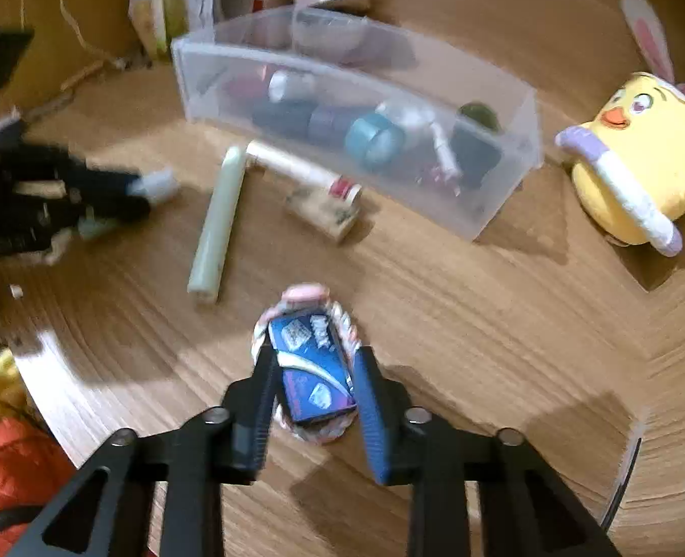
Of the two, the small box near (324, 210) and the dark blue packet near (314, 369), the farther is the small box.
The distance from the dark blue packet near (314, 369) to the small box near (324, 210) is 9 cm.
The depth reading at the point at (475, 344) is 15 cm.
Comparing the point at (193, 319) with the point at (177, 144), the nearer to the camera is the point at (193, 319).
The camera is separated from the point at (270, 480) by 11 cm.
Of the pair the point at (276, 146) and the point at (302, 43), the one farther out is the point at (302, 43).
